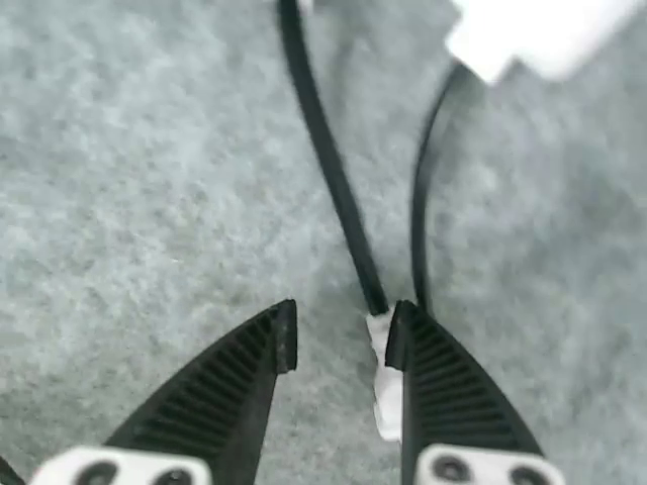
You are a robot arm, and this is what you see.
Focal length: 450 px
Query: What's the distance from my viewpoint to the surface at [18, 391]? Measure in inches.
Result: 5.8 inches
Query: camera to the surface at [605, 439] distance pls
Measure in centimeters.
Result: 15.5 centimeters
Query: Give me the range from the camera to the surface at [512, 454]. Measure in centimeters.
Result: 7.8 centimeters
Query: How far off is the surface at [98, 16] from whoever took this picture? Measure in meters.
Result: 0.100 meters
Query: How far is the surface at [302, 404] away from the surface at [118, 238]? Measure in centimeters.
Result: 7.6 centimeters
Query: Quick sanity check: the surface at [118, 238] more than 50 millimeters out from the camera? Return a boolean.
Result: true
